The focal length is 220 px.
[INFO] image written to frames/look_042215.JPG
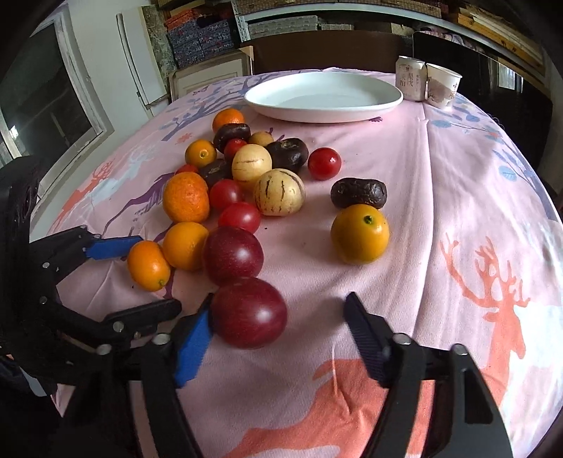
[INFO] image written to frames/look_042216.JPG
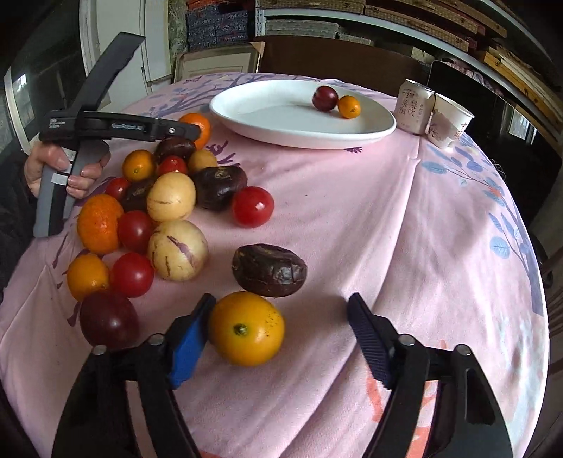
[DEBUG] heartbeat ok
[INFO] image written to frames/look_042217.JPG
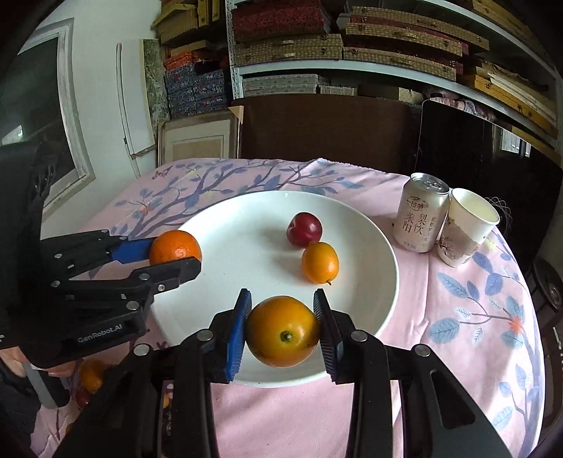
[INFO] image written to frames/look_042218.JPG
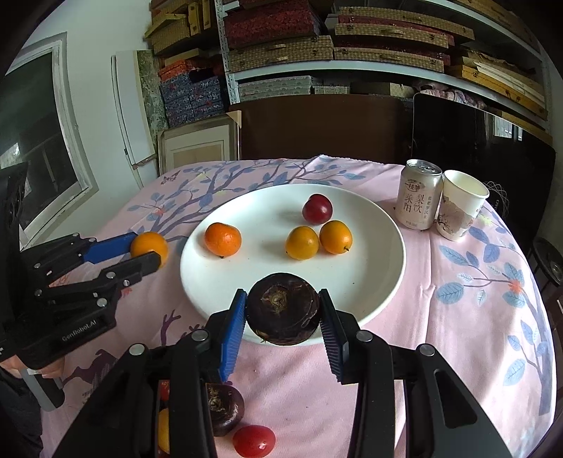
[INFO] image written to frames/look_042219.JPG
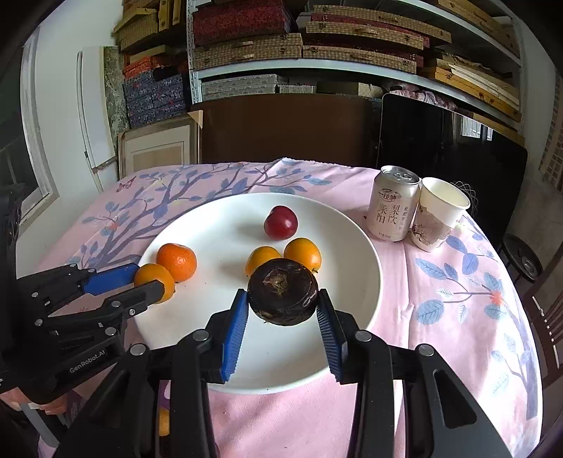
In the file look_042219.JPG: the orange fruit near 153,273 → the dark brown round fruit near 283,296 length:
12 cm
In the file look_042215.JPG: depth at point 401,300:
11 cm
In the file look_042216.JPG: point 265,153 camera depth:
21 cm
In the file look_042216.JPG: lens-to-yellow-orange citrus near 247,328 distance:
8 cm
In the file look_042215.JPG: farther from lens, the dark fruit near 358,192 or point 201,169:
point 201,169
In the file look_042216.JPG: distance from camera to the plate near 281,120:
26 cm
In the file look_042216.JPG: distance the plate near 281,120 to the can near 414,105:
22 cm
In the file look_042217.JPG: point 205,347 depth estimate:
7 cm
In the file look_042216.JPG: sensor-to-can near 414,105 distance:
25 cm
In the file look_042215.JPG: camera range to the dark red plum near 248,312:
9 cm
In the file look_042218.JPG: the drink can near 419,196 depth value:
24 cm
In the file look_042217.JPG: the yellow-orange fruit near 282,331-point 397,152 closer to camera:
the yellow-orange fruit near 282,331
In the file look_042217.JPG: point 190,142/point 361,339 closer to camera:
point 361,339
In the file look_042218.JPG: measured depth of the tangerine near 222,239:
24 cm
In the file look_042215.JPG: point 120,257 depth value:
17 cm
